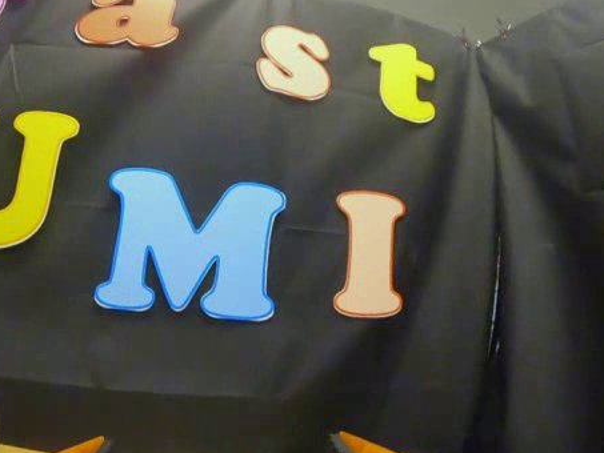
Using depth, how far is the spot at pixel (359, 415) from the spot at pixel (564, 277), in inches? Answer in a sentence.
It's about 22.7 inches.
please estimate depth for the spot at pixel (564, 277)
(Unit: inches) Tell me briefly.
Roughly 32.7 inches from the viewpoint.
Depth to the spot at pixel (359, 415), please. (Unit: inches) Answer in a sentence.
The spot at pixel (359, 415) sits about 33.7 inches away.
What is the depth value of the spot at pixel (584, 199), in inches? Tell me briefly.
32.5 inches or so.
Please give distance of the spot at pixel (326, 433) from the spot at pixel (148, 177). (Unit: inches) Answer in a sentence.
My estimate is 27.8 inches.
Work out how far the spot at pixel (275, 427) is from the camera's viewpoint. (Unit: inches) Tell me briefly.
31.0 inches.
